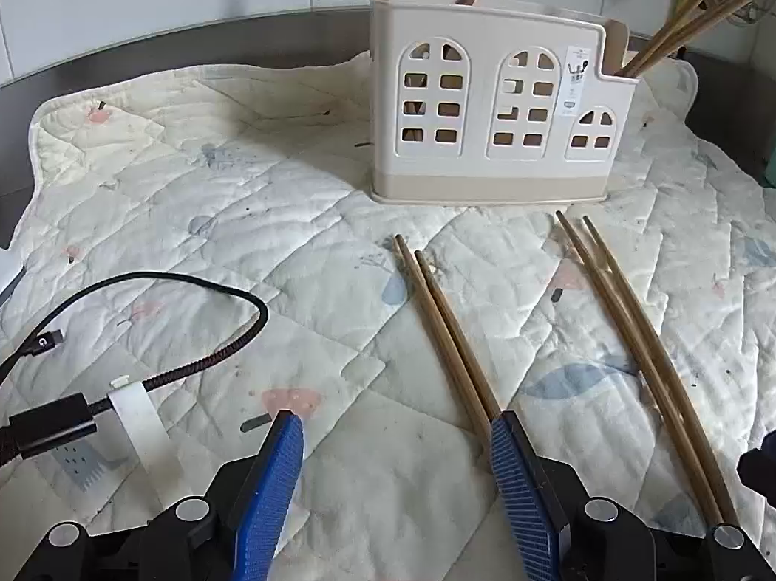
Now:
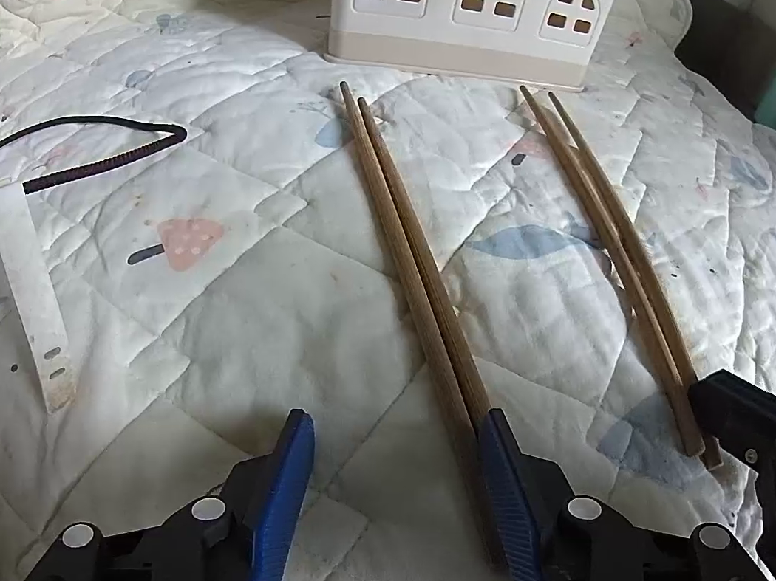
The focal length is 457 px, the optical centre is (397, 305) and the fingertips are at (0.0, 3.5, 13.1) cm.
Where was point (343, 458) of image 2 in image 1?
[441, 578]
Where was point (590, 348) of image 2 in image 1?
[624, 467]
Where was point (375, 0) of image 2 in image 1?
[416, 143]
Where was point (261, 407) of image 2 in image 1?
[376, 547]
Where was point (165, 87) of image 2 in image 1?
[231, 239]
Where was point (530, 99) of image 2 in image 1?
[568, 229]
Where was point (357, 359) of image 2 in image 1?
[445, 502]
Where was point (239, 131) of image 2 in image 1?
[313, 293]
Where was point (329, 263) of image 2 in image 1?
[414, 423]
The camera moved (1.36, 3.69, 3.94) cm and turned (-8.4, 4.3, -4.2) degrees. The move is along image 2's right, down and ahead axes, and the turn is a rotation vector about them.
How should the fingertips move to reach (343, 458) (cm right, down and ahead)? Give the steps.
Same point in image 1: (441, 578)
Lens distortion: too large to triangulate
Depth ≈ 12.3 cm
Right of the camera ≈ -1.5 cm
Down from the camera ≈ 4.3 cm
From the fingertips = (right, down, depth) - fingertips = (-1.5, 4.3, 12.3) - (0.0, 3.5, 13.1) = (-1.5, 0.8, -0.8) cm
Would the fingertips close on that exact spot? yes
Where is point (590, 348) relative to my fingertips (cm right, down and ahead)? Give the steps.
Same point in image 1: (624, 467)
Lens distortion: too large to triangulate
Depth ≈ 15.6 cm
Right of the camera ≈ 7.1 cm
Down from the camera ≈ 1.6 cm
From the fingertips = (right, down, depth) - fingertips = (7.1, 1.6, 15.6) - (0.0, 3.5, 13.1) = (7.1, -1.9, 2.5) cm
Would the fingertips close on that exact spot? no
